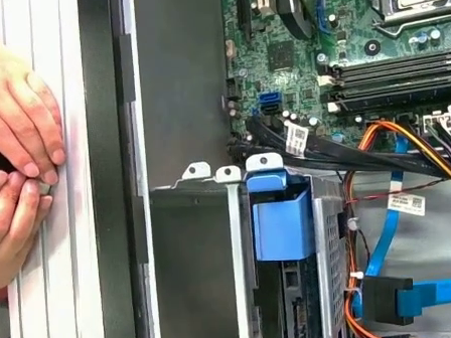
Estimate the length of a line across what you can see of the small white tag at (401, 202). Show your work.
Real size ≈ 2.4 cm
Edge pixels: (389, 200), (423, 206)
Size in pixels = √((423 − 389)² + (206 − 200)²) = 35 px
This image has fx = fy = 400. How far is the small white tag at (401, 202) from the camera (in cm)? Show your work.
Distance = focal length × real size / size in pixels = 400 × 2.4 / 35 = 27.4 cm
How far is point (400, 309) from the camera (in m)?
0.203
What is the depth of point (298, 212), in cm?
18.0
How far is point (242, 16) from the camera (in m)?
0.329
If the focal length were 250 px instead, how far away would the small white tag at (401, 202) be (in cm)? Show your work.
Distance = focal length × real size / size in pixels = 250 × 2.4 / 35 = 17.1 cm
